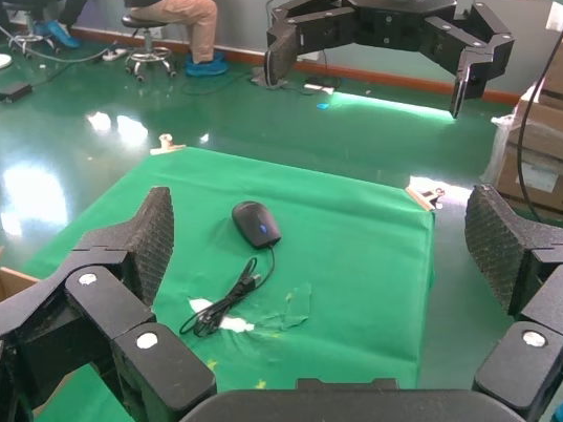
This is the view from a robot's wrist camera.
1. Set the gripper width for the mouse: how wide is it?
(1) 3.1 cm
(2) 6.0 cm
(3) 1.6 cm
(2) 6.0 cm
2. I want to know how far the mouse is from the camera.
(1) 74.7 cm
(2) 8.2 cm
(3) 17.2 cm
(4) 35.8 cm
(1) 74.7 cm
